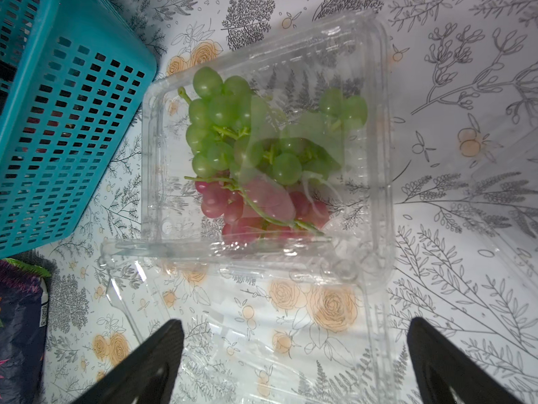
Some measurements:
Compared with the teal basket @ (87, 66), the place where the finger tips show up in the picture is lower.
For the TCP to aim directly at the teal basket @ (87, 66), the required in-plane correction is 19 centimetres to the left and 10 centimetres up.
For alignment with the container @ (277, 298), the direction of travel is left.
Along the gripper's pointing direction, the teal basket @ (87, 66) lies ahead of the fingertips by 17 centimetres.
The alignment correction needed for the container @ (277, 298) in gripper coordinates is 1 centimetre to the left and 7 centimetres down.
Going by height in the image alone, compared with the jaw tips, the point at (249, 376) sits lower.
